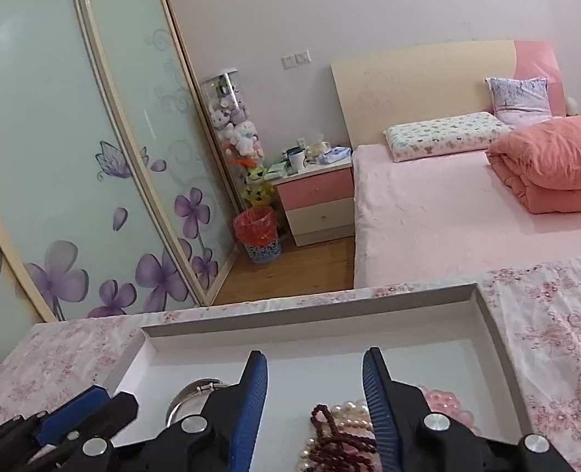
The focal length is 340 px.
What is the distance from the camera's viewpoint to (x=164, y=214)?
1591 mm

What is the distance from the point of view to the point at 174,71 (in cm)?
188.2

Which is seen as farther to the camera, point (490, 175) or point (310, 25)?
point (310, 25)

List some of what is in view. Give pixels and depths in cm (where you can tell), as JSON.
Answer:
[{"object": "dark red bead string", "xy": [337, 458]}, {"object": "shallow white tray", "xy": [492, 318], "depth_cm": 19.9}, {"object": "wardrobe", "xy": [12, 164]}]

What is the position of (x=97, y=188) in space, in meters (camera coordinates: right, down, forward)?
(-0.796, -0.212, 1.236)

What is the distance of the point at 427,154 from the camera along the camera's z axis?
155.2 cm

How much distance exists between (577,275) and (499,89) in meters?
1.87

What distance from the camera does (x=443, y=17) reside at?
1.62m

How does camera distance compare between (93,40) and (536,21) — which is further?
(536,21)

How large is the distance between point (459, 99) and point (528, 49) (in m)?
0.64

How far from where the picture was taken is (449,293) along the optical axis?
24.3cm

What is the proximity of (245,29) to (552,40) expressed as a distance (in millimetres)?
2017

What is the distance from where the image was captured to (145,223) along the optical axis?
1.49 m

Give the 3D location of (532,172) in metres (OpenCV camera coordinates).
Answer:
(0.700, -0.209, 0.804)

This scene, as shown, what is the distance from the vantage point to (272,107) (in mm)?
2095

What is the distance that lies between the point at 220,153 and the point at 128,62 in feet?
3.13

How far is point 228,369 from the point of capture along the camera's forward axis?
28.0cm

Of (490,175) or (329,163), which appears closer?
(490,175)
